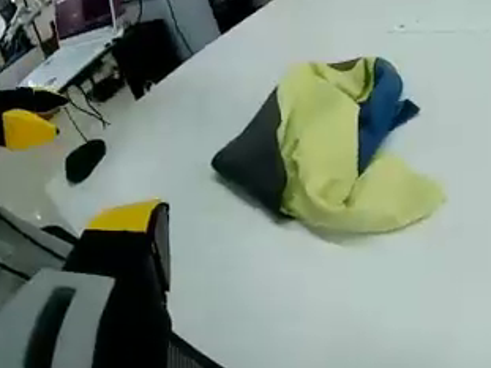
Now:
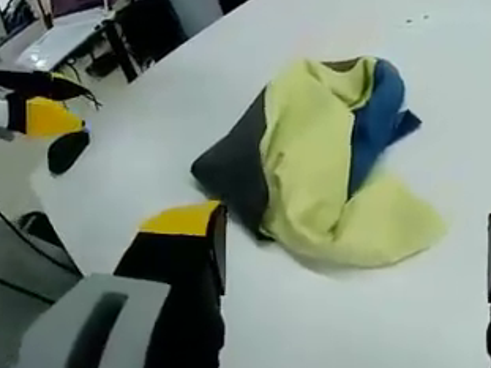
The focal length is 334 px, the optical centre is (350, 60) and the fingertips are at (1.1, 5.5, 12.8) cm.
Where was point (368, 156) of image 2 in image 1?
[373, 140]
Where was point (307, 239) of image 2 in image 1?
[325, 209]
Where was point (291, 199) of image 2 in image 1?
[308, 178]
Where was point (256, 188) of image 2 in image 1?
[274, 173]
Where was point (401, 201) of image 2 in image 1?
[405, 175]
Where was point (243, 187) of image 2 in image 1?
[261, 174]
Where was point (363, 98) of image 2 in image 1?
[366, 92]
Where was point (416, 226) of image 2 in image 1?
[419, 195]
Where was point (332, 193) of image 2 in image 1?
[343, 172]
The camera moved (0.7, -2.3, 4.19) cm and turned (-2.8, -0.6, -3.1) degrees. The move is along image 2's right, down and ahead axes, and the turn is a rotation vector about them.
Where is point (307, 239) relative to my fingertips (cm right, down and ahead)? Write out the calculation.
Same point in image 1: (325, 209)
Lens distortion: too large to triangulate
Depth by eye ≈ 22.0 cm
Right of the camera ≈ -3.2 cm
Down from the camera ≈ 13.2 cm
Offset = (right, down, depth) − fingertips = (-3.2, 13.2, 22.0) − (1.1, 5.5, 12.8) = (-4.3, 7.7, 9.2) cm
Between the fingers? no
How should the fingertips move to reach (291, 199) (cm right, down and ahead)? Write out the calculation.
Same point in image 1: (308, 178)
Lens distortion: too large to triangulate
Depth by eye ≈ 24.9 cm
Right of the camera ≈ -4.7 cm
Down from the camera ≈ 11.2 cm
Offset = (right, down, depth) − fingertips = (-4.7, 11.2, 24.9) − (1.1, 5.5, 12.8) = (-5.8, 5.7, 12.1) cm
Between the fingers? no
